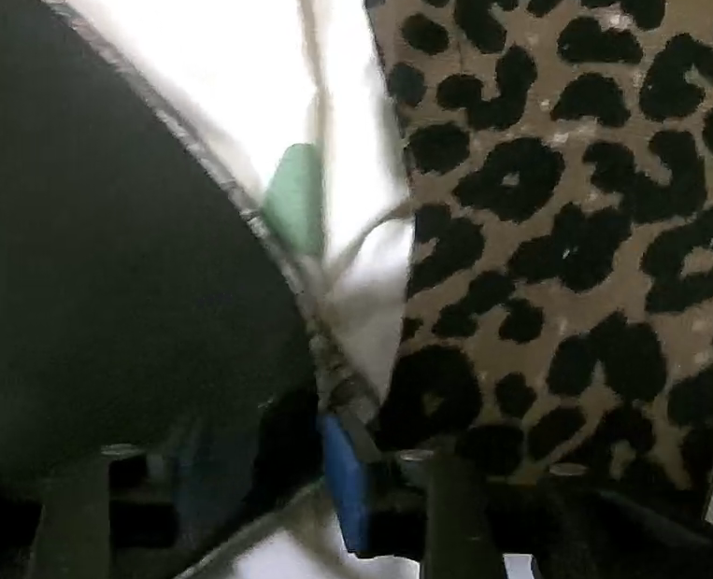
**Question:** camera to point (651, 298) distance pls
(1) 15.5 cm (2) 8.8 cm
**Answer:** 1

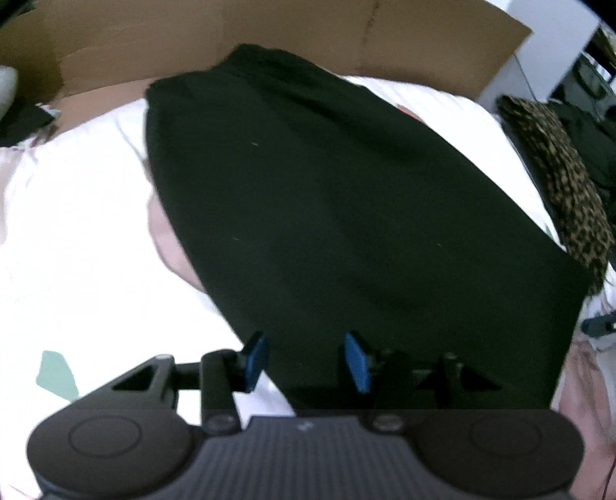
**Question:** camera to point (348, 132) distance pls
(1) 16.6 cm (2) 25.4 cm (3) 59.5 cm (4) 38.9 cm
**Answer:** 2

